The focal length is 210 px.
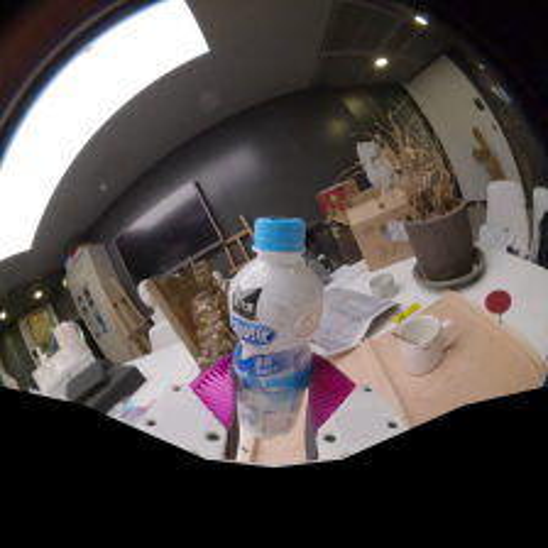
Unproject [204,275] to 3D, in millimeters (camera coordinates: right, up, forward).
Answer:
(-260, -9, 753)

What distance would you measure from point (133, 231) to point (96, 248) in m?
0.816

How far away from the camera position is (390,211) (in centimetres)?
71.8

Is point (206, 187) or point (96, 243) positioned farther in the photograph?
point (96, 243)

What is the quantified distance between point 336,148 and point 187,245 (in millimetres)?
2262

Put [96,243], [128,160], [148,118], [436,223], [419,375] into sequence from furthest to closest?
1. [96,243]
2. [128,160]
3. [148,118]
4. [436,223]
5. [419,375]

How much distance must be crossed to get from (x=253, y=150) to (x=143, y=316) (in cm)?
285.5

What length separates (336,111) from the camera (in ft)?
7.181

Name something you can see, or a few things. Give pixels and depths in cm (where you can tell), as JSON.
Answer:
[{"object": "small white cup", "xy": [422, 338]}, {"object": "water bottle", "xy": [272, 314]}, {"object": "desk", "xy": [478, 343]}, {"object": "cardboard box", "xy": [377, 226], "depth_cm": 76.2}, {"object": "potted plant", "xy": [441, 226], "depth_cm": 39.1}]

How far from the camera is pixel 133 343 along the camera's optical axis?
2358mm

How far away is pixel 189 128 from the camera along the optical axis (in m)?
2.033

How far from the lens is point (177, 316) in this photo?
0.621 meters

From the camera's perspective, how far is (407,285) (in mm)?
600

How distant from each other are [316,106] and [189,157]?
184.7 cm

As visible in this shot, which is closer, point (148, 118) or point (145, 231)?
point (148, 118)

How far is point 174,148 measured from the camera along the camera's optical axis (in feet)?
7.535

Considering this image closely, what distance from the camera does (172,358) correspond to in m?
1.017

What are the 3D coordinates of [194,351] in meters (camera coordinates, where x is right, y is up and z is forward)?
(-0.266, -0.258, 0.636)
